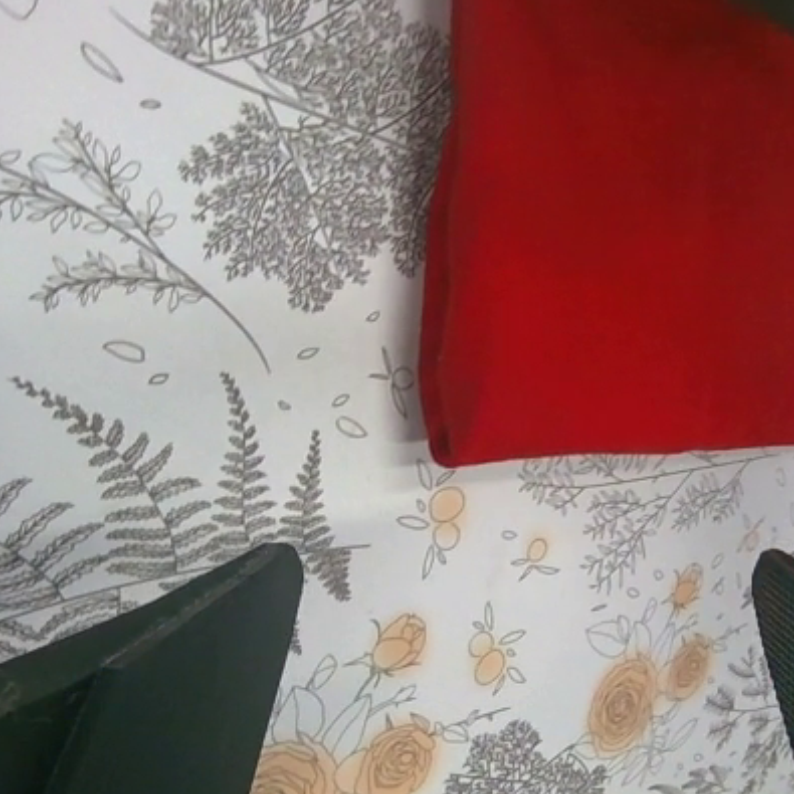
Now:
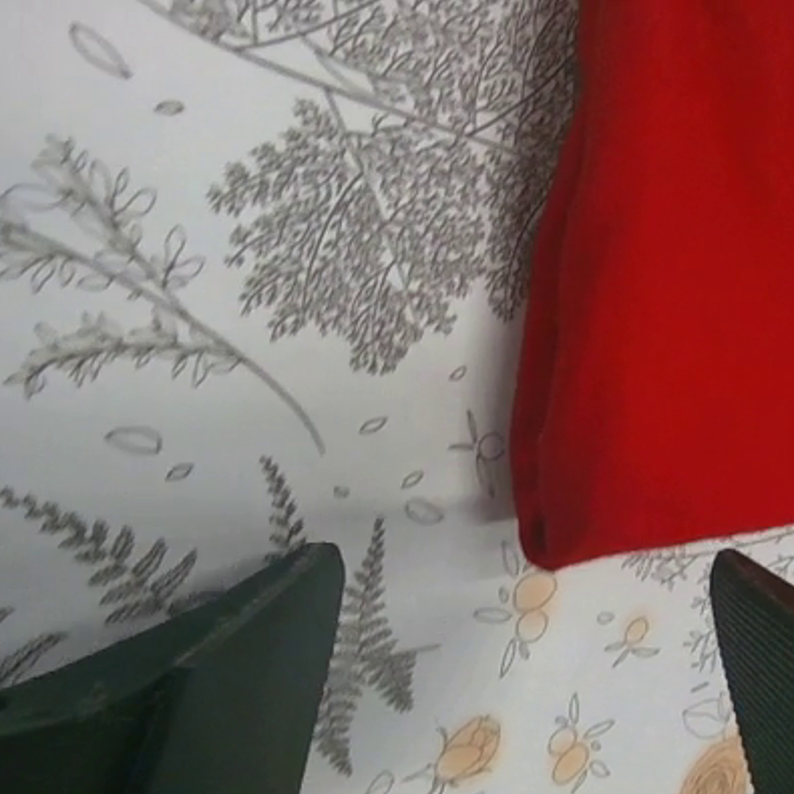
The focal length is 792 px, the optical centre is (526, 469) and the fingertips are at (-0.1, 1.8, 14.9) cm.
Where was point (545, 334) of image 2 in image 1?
[439, 285]
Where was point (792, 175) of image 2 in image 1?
[626, 172]
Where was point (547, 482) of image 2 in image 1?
[448, 402]
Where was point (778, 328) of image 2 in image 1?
[626, 290]
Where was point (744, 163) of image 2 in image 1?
[584, 160]
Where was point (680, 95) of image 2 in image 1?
[527, 103]
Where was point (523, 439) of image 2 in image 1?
[427, 368]
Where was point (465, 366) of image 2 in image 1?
[378, 311]
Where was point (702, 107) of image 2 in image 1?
[546, 114]
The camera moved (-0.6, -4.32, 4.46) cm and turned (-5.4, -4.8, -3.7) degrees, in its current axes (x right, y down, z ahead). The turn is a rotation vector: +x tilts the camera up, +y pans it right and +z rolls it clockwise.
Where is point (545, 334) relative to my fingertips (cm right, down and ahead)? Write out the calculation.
Match in image 1: (439, 285)
Lens distortion: small
With the camera's turn undone = (439, 285) rotated by (5.4, 4.8, 3.7) degrees = (519, 202)
Disparity in y = 202 - 334 = -132 px
Pixels from centre = 202 - 469 = -267 px
Depth = (focal length × move down - pixels from centre × move ahead) / disparity = (792 × (-4.32) - (-267) × 4.46) / (-132) = (-3421.44 - (-1190.82)) / (-132) = -2230.62 / (-132) = 16.9 cm
Right of the camera = (x - centre x) × depth / focal length = (545 - 526) × 16.9 / 792 = 0.4 cm
Down from the camera = (y - centre y) × depth / focal length = (334 - 469) × 16.9 / 792 = -2.9 cm
Offset = (right, down, depth) - fingertips = (0.4, -2.9, 16.9) - (-0.1, 1.8, 14.9) = (0.5, -4.7, 2.0) cm
Between the fingers? no
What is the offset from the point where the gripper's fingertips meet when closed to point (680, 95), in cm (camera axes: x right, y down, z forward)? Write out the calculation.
Match in image 1: (527, 103)
Lens distortion: small
With the camera's turn undone = (527, 103) rotated by (5.4, 4.8, 3.7) degrees = (623, 9)
Disparity in y = 9 - 95 = -86 px
Pixels from centre = 9 - 469 = -460 px
Depth = (focal length × move down - pixels from centre × move ahead) / disparity = (792 × (-4.32) - (-460) × 4.46) / (-86) = (-3421.44 - (-2051.6)) / (-86) = -1369.84 / (-86) = 15.9 cm
Right of the camera = (x - centre x) × depth / focal length = (680 - 526) × 15.9 / 792 = 3.1 cm
Down from the camera = (y - centre y) × depth / focal length = (95 - 469) × 15.9 / 792 = -7.5 cm
Offset = (right, down, depth) - fingertips = (3.1, -7.5, 15.9) - (-0.1, 1.8, 14.9) = (3.2, -9.3, 1.0) cm
Between the fingers? no
